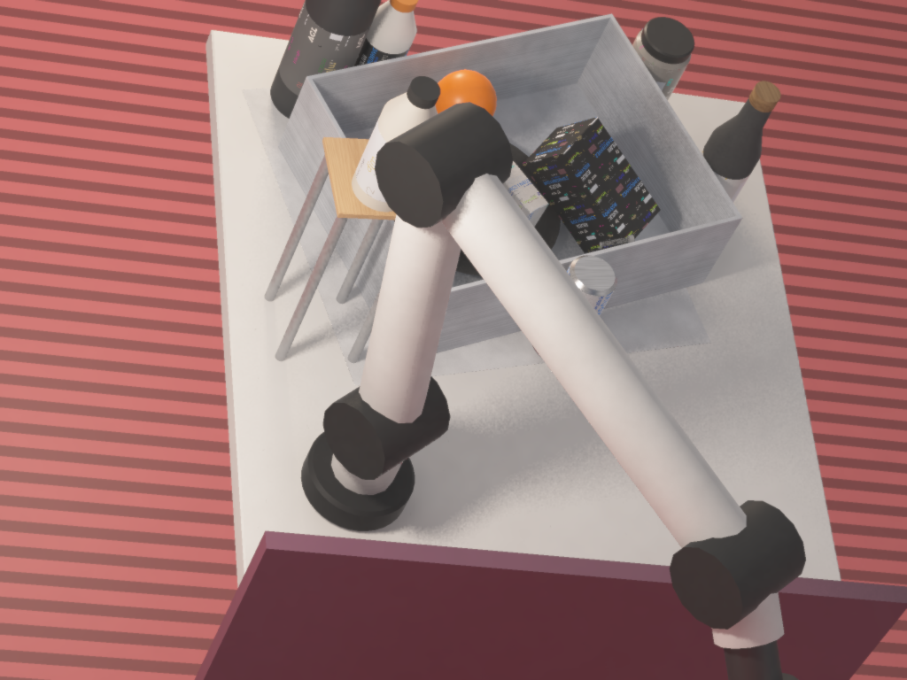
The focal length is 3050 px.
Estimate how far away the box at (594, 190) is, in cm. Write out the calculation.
Real span ≈ 14.4 cm
Edges: (553, 131), (626, 236)
Span in pixels = √((626 − 553)² + (236 − 131)²) = 128 px
Depth = focal length × real span ÷ span in pixels = 3050 × 14.4 ÷ 128 = 343.1 cm
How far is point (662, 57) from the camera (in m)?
3.408
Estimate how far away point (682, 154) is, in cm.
338.8
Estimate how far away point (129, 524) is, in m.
3.982
